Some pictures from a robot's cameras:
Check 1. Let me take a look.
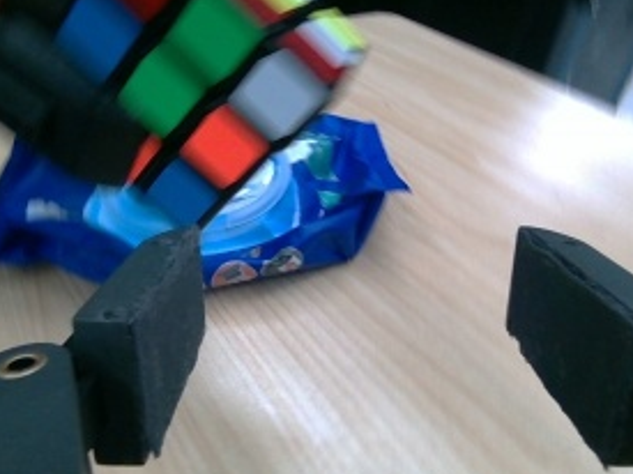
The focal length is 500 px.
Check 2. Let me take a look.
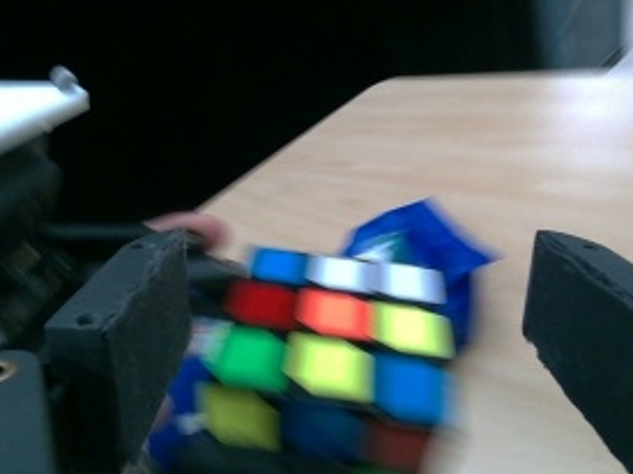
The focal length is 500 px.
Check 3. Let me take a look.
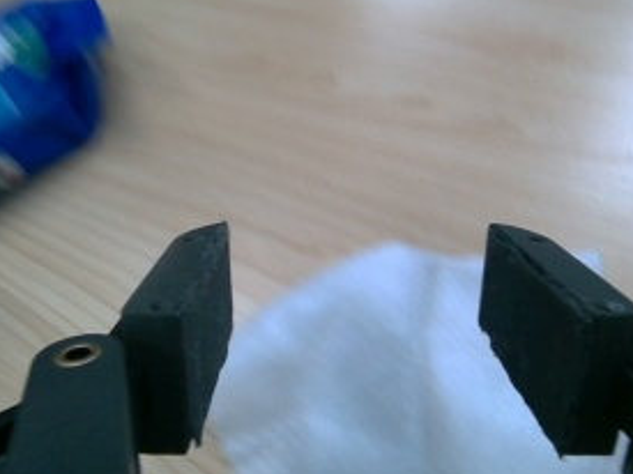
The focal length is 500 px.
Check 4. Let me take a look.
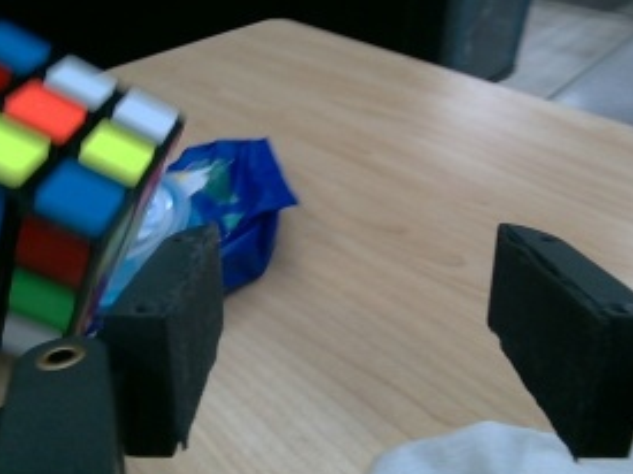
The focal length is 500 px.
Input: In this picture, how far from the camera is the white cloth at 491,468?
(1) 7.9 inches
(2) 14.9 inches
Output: 1
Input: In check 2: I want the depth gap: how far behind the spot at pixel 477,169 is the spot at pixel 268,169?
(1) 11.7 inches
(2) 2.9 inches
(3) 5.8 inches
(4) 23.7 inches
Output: 3
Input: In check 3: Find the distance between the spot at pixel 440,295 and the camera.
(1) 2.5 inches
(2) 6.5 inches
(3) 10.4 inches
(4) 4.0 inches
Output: 2
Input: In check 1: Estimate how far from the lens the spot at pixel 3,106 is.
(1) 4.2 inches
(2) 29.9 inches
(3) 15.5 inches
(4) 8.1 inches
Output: 1
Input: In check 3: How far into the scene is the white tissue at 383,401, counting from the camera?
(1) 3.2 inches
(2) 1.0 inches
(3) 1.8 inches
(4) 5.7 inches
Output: 4
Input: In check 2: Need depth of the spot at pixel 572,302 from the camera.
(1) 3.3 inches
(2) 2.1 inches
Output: 1
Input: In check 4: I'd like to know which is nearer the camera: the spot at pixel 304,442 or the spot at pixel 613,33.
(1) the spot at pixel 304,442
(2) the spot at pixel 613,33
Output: 1
